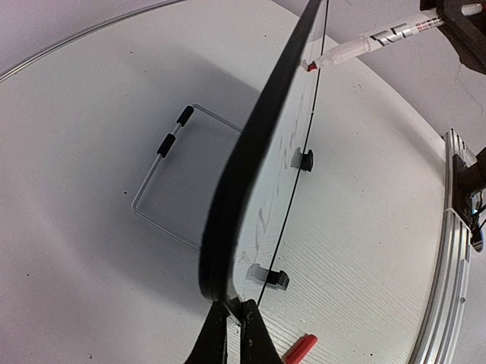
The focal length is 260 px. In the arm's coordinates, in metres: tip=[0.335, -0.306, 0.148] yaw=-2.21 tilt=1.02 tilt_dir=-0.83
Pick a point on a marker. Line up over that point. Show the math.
Marker: pixel (424, 20)
Where the gripper would land: (192, 312)
Error right in the image ≈ 0.076 m
Error up in the image ≈ 0.115 m
Image right, in the arm's axes = (cos(yaw), sin(yaw)) = (cos(-2.21), sin(-2.21)) = (-0.597, -0.803)
Image up, in the arm's axes = (-sin(yaw), cos(yaw)) = (0.803, -0.597)
Move = error right × image right + error up × image up = 0.076 × (-0.597, -0.803) + 0.115 × (0.803, -0.597) = (0.047, -0.130) m
Target = tip + move = (0.335, -0.306) + (0.047, -0.130) = (0.382, -0.436) m
Length of the move = √(0.047² + (-0.130)²) = 0.138 m
Lined up before the move (within 0.02 m)? 0.138 ≥ 0.02, so no
